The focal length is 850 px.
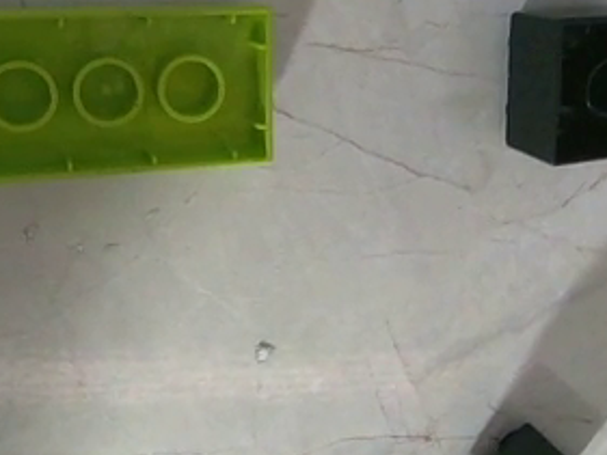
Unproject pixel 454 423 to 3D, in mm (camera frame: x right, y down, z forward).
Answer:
(40, 51, 226)

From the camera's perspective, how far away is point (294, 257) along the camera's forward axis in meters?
0.196

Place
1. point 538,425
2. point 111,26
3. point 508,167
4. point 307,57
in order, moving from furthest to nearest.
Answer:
point 538,425 → point 508,167 → point 307,57 → point 111,26

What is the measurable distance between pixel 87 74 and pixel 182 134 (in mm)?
22

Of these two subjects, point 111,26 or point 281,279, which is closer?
point 111,26

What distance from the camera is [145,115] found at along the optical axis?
0.164 m

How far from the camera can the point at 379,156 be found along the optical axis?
19.5 cm

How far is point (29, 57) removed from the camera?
0.154 m

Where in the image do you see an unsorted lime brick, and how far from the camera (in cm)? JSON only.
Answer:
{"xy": [98, 91], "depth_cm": 16.0}

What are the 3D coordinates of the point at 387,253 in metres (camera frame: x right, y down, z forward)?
(0.020, 0.006, 0.204)

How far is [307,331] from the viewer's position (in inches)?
7.99

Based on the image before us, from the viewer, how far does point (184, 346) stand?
19.4cm

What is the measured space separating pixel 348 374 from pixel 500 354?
0.042 meters

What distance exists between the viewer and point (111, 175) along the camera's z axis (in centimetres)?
17.6

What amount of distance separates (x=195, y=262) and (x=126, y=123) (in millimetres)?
39

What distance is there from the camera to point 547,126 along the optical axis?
0.596ft

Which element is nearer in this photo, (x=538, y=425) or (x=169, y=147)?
(x=169, y=147)
